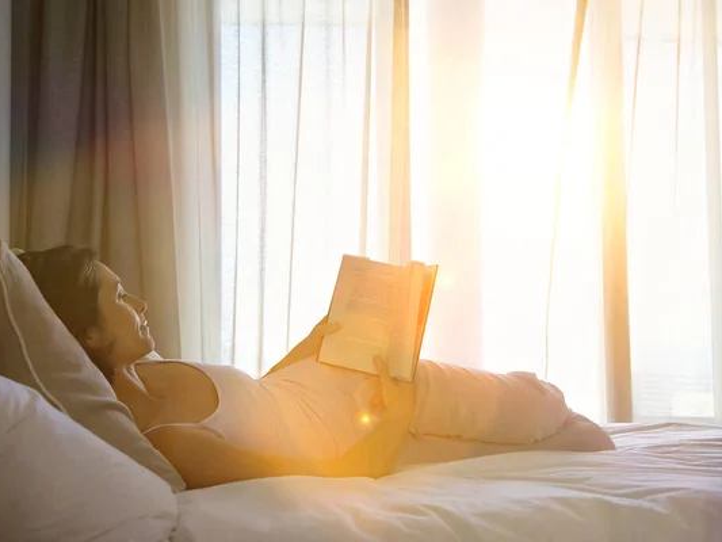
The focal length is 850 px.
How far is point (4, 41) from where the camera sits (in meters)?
2.37

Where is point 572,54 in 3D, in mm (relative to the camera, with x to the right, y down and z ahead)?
(773, -790, 3107)

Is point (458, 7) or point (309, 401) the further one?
point (458, 7)

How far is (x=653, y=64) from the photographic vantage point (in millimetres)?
3144

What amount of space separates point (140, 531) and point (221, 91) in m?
2.16

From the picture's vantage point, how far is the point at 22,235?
8.97 ft

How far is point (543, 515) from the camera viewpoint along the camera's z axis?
1.23 metres

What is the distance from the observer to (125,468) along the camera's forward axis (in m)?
1.10

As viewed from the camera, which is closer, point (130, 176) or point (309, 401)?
point (309, 401)

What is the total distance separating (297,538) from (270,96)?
212cm

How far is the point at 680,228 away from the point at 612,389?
65cm

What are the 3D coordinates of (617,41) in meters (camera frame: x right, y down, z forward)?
(0.94, -0.84, 3.12)

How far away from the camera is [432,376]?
5.83 feet

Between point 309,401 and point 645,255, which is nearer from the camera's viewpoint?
point 309,401

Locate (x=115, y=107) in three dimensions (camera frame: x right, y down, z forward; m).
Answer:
(-0.81, -0.54, 2.77)

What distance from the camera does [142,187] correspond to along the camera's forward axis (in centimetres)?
279

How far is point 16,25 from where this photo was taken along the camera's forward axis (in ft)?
9.04

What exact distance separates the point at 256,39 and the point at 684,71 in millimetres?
1570

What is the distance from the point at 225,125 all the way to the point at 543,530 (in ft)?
6.94

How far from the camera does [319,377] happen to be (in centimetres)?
184

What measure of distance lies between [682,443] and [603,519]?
59cm
